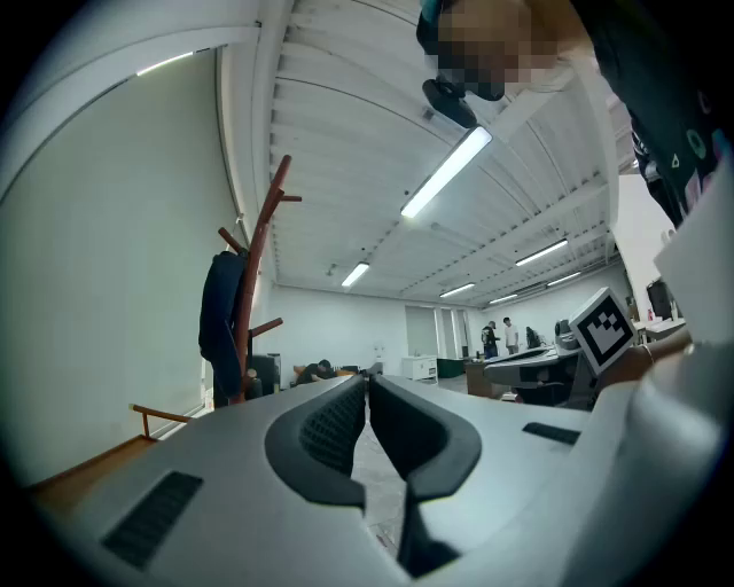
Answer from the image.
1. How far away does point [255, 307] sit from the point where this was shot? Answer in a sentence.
The z-distance from the camera to point [255, 307] is 328 cm.
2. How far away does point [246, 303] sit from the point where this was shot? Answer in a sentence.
The z-distance from the camera to point [246, 303] is 34 cm.
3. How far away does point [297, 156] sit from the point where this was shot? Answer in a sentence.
The z-distance from the camera to point [297, 156] is 153 cm.
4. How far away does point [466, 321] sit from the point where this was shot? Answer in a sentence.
The z-distance from the camera to point [466, 321] is 504 cm.
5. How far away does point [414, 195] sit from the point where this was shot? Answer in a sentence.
The z-distance from the camera to point [414, 195] is 173 cm.
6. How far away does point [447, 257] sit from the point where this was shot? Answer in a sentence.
The z-distance from the camera to point [447, 257] is 354 cm.
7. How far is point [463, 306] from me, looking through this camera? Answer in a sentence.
The distance from the camera to point [463, 306] is 523 cm.
